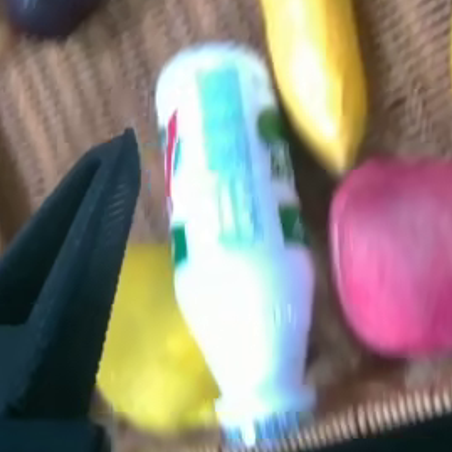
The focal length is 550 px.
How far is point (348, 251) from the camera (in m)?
0.185
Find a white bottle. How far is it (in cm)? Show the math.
Location: (237, 226)
Endpoints: (195, 47), (276, 438)
Size in pixels = sqrt((276 - 195)**2 + (438 - 47)**2) = 399 px
Real size ~ 14.7 cm
Depth = focal length * real size / size in pixels = 550 * 14.7 / 399 = 20.3 cm
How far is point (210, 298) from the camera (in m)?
0.184
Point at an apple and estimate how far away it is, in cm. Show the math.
Location: (417, 252)
Endpoints: (385, 158), (443, 353)
Size in pixels = sqrt((443 - 385)**2 + (353 - 158)**2) = 203 px
Real size ~ 6.8 cm
Depth = focal length * real size / size in pixels = 550 * 6.8 / 203 = 18.4 cm
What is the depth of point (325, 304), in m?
0.235
